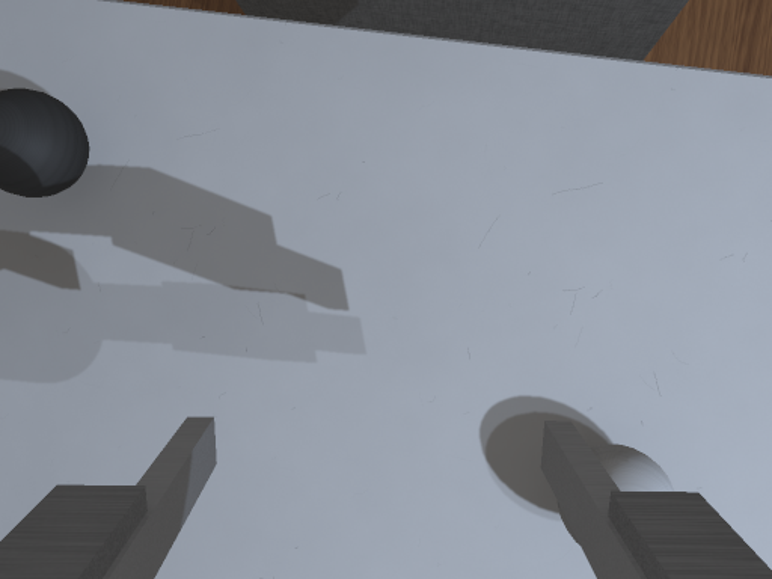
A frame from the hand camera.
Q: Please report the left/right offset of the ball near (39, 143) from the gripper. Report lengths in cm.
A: That's 12.9 centimeters to the left.
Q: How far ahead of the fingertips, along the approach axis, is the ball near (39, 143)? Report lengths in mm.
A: About 82 millimeters, forward only.
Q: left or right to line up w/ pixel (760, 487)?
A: It's right for pixel (760, 487).
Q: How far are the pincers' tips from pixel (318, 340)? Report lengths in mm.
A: 89 millimeters.
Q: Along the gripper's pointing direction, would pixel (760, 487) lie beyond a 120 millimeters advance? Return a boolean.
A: false
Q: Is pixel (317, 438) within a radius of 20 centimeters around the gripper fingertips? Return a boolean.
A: true
